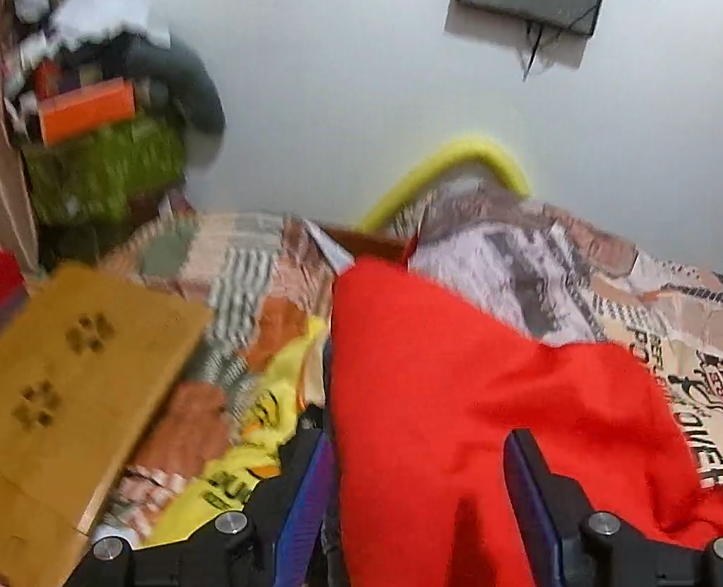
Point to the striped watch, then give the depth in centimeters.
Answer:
Not in the image.
Can the camera see the yellow garment right now? Answer yes or no.
Answer:
Yes.
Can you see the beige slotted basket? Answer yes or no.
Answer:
No.
Where in the image can you see the wooden board?
Answer:
[58, 398]
what is distance of point [100, 95] to the camera
Report lengths in centimeters.
Answer:
89.0
Where in the image can you see the red garment?
Answer:
[459, 441]
Tell me how far into the scene point [444, 476] sits, measured from the camera. Report lengths in centimeters.
Answer:
14.2
